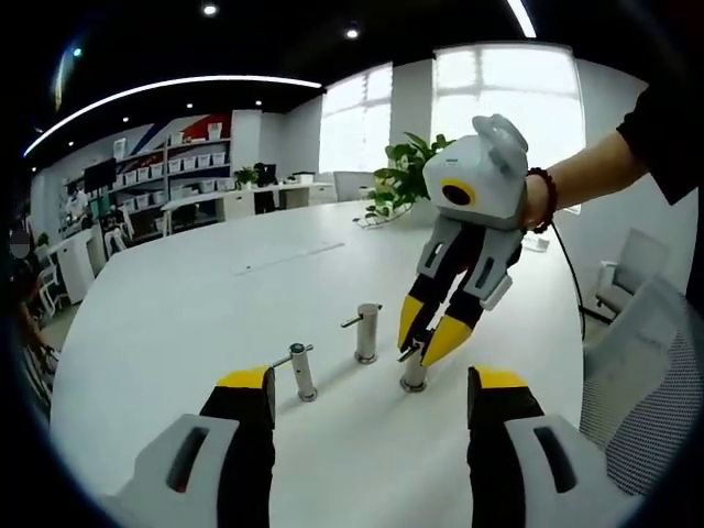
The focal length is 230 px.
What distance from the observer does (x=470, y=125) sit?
209.6cm

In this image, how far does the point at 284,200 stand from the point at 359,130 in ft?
5.83

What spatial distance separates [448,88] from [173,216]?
4.52 meters

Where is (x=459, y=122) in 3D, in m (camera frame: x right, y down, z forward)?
(1.080, -1.691, 2.176)

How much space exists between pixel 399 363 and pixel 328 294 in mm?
179

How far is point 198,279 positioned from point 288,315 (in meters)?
0.25

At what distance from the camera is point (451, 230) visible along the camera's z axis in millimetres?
196

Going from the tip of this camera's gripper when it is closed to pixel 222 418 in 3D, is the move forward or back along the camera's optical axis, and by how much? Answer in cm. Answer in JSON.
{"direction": "back", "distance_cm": 5.9}

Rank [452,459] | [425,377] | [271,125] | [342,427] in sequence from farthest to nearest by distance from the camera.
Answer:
[271,125] → [425,377] → [342,427] → [452,459]

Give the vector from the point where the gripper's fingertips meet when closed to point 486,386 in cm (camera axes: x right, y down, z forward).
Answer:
(4.8, -0.8, -3.5)

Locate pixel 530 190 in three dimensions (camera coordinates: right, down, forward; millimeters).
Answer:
(145, -68, 160)

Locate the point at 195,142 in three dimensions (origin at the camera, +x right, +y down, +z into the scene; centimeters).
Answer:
(-357.8, -262.3, 335.1)

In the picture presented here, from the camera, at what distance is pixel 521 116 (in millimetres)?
1621

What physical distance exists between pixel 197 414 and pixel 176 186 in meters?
5.36

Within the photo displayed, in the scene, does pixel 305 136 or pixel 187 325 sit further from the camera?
pixel 305 136

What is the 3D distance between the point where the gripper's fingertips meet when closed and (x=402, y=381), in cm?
11.7

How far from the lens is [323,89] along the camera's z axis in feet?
12.27

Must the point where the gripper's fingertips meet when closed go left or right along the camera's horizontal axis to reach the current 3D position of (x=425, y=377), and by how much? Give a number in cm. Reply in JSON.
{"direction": "right", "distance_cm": 5.3}

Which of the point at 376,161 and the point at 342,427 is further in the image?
the point at 376,161

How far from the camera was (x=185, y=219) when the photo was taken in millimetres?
3025

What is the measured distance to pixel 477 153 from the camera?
12.9cm

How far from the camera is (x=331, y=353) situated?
0.822 ft

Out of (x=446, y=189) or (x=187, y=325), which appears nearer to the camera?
(x=446, y=189)

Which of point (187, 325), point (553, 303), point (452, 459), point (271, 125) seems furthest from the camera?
point (271, 125)

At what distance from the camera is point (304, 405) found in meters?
0.18

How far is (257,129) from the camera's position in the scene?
4.36 meters

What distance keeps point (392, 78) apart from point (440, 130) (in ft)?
3.97
